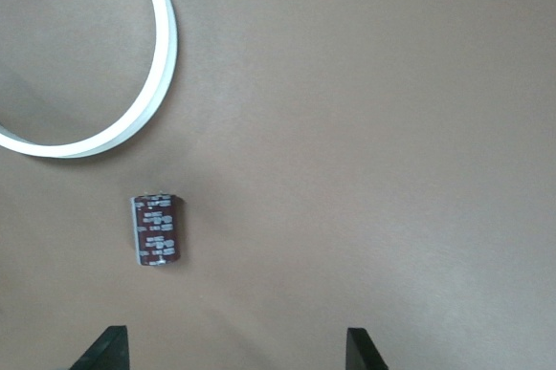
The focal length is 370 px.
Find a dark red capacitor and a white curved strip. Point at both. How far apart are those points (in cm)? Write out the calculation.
Dark red capacitor: at (157, 228), depth ≈ 24.5 cm
White curved strip: at (155, 91), depth ≈ 24.4 cm
Gap across the image ≈ 9.1 cm
Depth gap = 24.5 - 24.4 = 0.1 cm
Total distance = √(gap across the image² + depth gap²) = √(9.1² + 0.1²) = 9.1 cm
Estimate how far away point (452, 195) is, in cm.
26.8
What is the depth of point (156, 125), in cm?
26.4
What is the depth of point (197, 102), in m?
0.26
